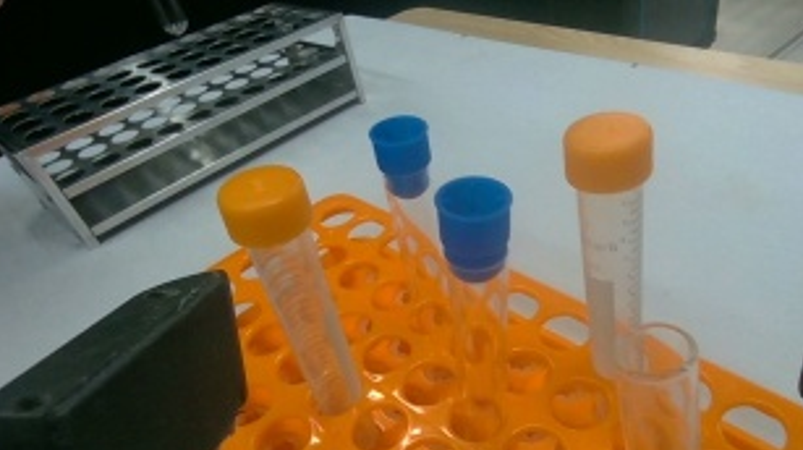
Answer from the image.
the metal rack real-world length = 9.7 in
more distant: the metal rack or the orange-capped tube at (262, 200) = the metal rack
